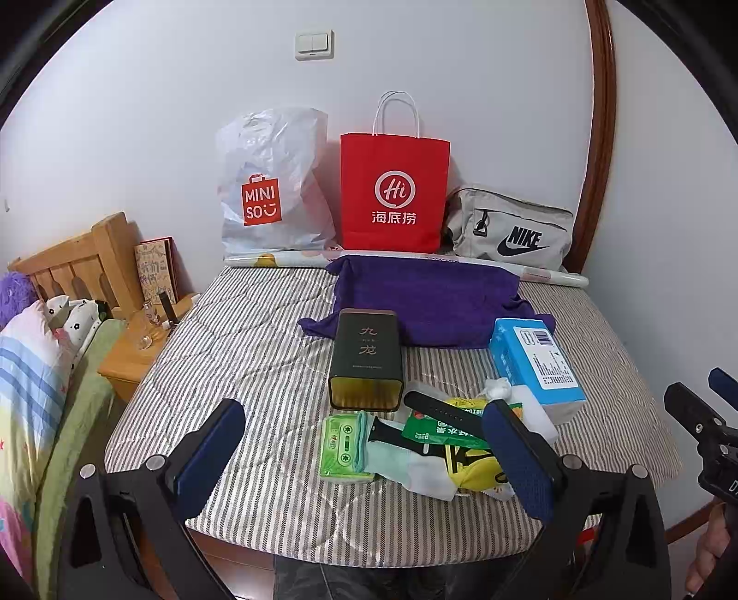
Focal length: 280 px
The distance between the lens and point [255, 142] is 449 mm.
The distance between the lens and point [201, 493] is 65 mm.
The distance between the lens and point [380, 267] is 549 mm.
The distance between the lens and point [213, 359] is 376 mm.
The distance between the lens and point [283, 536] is 202 mm.
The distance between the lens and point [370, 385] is 293 mm.
